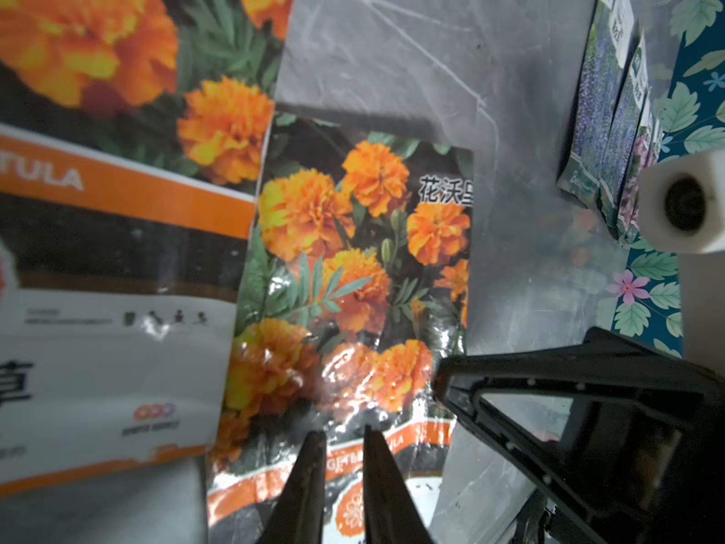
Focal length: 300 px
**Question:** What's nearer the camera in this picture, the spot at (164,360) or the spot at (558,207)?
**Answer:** spot at (164,360)

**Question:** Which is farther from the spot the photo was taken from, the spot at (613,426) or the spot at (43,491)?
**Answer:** spot at (613,426)

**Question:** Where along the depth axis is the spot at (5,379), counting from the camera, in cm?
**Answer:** 5.8

